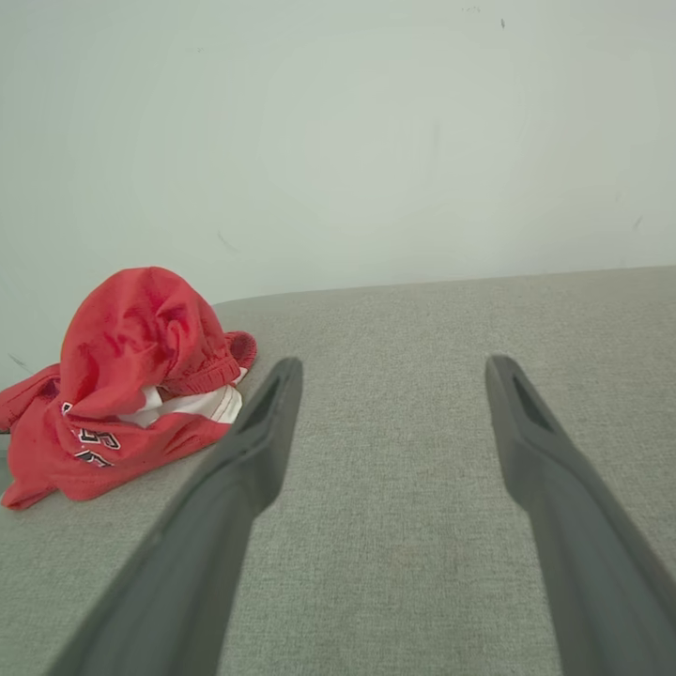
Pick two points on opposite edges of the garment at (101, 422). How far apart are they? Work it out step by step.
Real size ≈ 19.6 cm
Endpoints: (19, 509), (211, 307)
Apparent size = √((211 − 19)² + (509 − 307)²) = 279 px
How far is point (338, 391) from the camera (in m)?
0.350
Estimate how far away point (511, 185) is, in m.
0.612
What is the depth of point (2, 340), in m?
0.810
